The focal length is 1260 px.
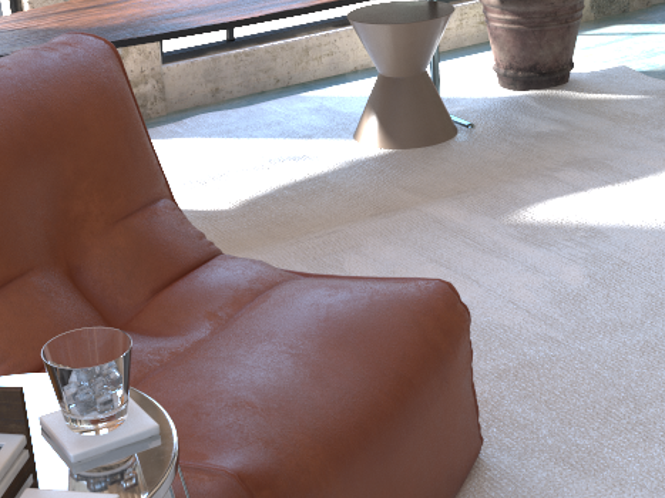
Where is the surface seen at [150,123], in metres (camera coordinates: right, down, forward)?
(-0.64, -0.45, 4.42)

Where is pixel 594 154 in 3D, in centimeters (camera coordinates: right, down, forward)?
(76, -28, 379)

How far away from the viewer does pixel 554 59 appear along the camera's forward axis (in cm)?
439

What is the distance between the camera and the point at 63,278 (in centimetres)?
210

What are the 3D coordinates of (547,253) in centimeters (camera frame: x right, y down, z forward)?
(51, 1, 311)

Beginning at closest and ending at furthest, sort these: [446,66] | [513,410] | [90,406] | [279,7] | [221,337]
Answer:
[90,406] → [221,337] → [513,410] → [279,7] → [446,66]

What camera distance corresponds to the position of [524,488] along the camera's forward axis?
2214 mm

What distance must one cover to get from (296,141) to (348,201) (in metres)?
0.62

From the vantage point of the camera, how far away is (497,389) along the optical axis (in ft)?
8.31

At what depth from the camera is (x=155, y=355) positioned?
6.53ft

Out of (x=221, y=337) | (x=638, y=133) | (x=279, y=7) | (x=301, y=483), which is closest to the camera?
(x=301, y=483)

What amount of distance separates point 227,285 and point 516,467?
60 centimetres

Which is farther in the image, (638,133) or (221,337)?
(638,133)

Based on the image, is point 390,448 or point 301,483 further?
point 390,448

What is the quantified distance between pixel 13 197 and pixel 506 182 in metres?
1.86

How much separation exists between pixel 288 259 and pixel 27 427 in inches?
78.0

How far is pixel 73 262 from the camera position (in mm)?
2153

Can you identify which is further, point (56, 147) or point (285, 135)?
point (285, 135)

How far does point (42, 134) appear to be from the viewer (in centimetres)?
208

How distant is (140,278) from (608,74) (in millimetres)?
2770

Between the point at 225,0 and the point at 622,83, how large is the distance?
1.55 metres

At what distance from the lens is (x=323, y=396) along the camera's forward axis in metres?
1.89

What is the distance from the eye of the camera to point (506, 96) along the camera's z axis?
14.5 ft
